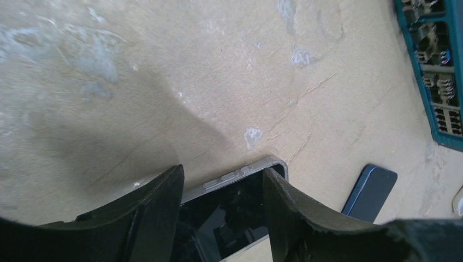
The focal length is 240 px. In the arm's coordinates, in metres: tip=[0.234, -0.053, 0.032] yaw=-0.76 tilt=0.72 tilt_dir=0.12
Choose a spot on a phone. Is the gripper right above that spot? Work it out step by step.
Phone: pixel (220, 222)
Going straight down, the gripper lands at: (209, 159)
Gap right in the image ≈ 0.004 m
Gap up in the image ≈ -0.050 m
Image right, in the arm's axes = (cos(yaw), sin(yaw)) = (cos(-0.76), sin(-0.76)) = (0.725, -0.689)
Image up, in the arm's axes = (-sin(yaw), cos(yaw)) = (0.689, 0.725)
Move = gap right * image right + gap up * image up = 0.004 * (0.725, -0.689) + (-0.050) * (0.689, 0.725) = (-0.032, -0.039) m
New position = tip + move = (0.234, -0.053) + (-0.032, -0.039) = (0.202, -0.092) m
Distance to move = sqrt((-0.032)^2 + (-0.039)^2) = 0.050 m
Lined up (within 0.02 m)? 0.050 >= 0.02, so no
